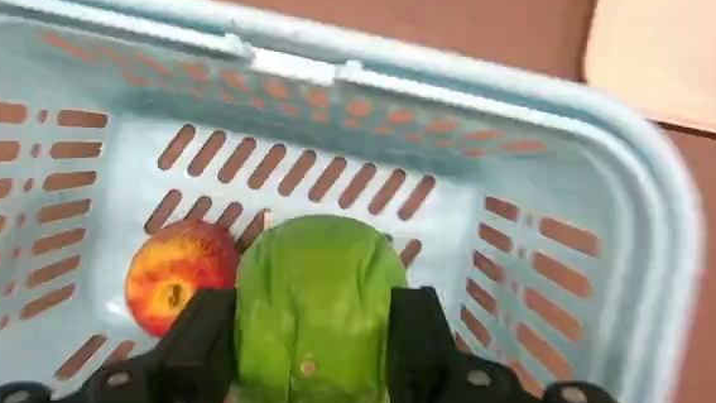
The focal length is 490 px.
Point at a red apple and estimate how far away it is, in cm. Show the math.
Position in the image: (191, 255)
Edges: (128, 305), (230, 235)
Span in the image = sqrt((230 - 128)^2 + (305 - 235)^2) = 124 px
Actual span ≈ 7.4 cm
Distance = focal length * actual span / span in the image = 490 * 7.4 / 124 = 29.2 cm
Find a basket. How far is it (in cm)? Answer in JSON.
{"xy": [113, 110], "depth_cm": 32.5}
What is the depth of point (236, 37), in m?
0.174
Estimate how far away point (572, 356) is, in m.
0.212
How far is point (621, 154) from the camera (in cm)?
17.9
